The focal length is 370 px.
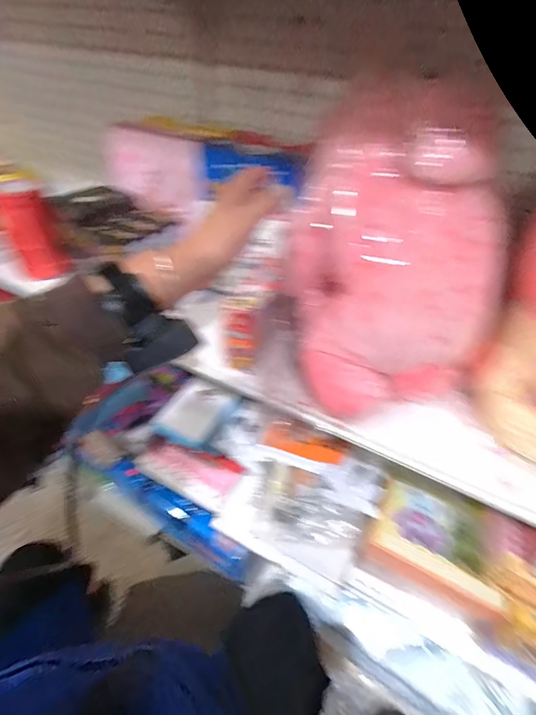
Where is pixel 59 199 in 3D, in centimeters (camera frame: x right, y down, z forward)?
(-32.0, -24.4, 56.3)

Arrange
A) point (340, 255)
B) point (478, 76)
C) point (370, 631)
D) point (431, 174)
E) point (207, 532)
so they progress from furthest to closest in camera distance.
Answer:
point (207, 532) > point (370, 631) > point (478, 76) > point (340, 255) > point (431, 174)

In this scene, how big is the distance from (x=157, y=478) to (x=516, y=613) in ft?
2.065

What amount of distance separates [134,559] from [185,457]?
55.6cm

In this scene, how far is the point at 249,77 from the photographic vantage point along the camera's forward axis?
53.0 centimetres

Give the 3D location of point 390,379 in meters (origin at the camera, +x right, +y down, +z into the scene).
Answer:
(0.139, 0.025, 0.415)

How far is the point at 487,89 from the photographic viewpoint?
41.2 centimetres

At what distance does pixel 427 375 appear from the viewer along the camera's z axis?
0.405 meters

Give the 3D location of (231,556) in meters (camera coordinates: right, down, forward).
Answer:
(-0.091, 0.497, 0.914)

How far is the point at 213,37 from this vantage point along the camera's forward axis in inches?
23.40

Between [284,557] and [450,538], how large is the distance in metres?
0.261

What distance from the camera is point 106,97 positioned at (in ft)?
2.547

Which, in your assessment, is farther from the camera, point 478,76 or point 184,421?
point 184,421

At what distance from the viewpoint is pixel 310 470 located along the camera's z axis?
0.669 meters

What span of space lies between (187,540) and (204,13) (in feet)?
3.598

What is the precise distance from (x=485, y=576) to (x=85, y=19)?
1.048 m

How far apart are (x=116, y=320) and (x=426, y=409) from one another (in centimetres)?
35.3

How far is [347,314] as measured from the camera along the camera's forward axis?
1.221 ft

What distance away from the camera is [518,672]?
1.719 feet

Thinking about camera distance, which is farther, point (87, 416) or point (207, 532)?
point (207, 532)

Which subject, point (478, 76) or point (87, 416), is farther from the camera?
point (87, 416)

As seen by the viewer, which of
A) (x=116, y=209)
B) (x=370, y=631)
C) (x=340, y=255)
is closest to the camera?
(x=340, y=255)

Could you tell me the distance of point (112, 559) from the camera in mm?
1063
